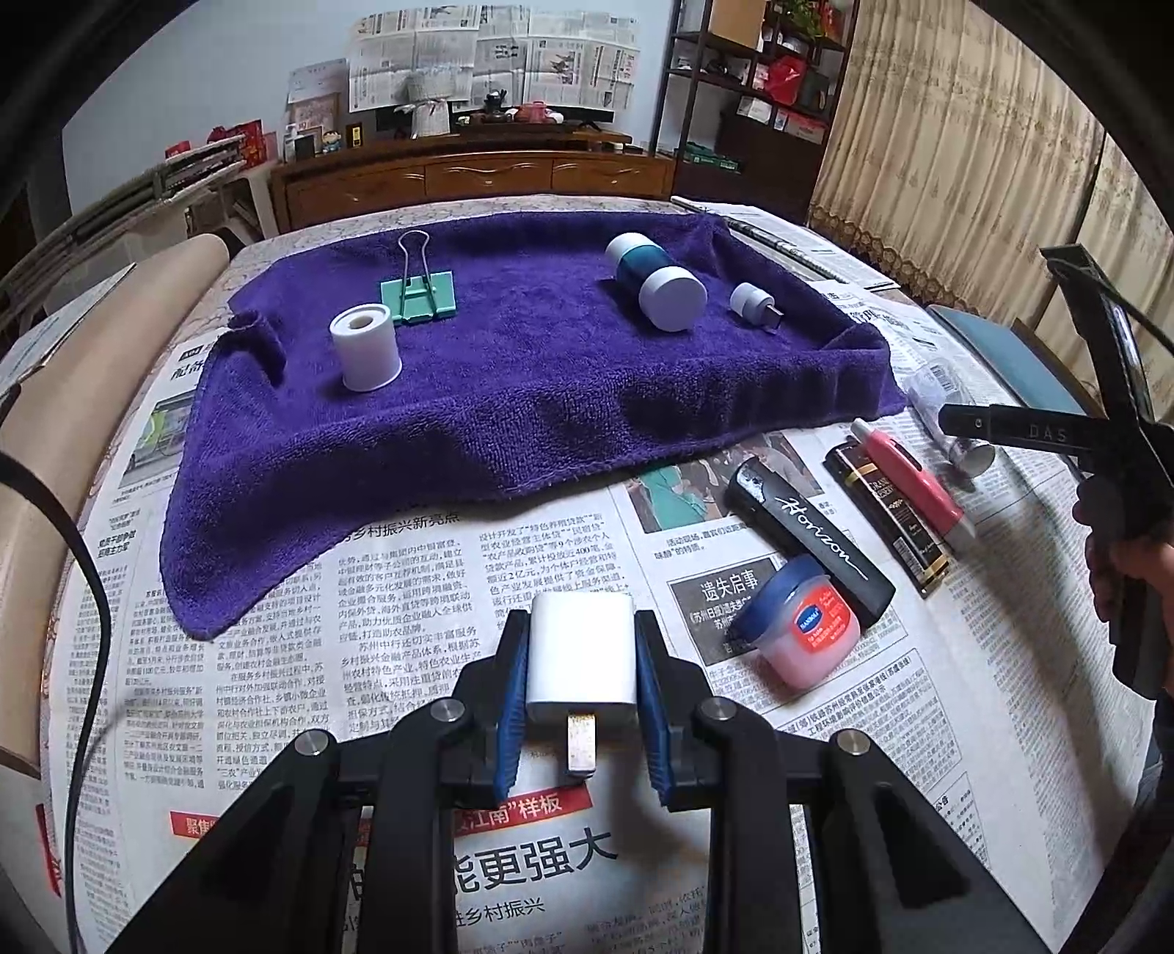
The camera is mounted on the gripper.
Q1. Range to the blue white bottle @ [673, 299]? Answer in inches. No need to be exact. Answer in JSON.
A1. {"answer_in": 9}

